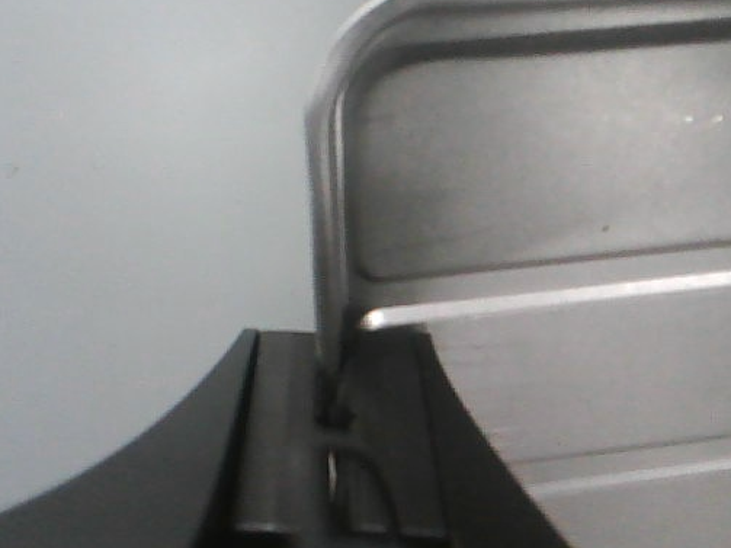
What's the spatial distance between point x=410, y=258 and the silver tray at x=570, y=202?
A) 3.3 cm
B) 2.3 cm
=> A) 3.3 cm
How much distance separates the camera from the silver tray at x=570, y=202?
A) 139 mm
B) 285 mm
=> A) 139 mm
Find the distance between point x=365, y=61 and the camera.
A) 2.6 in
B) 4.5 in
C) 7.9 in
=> B) 4.5 in
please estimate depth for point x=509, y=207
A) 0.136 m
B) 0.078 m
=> A) 0.136 m
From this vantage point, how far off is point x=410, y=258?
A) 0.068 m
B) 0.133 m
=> B) 0.133 m
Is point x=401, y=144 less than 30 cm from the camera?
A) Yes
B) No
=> A) Yes
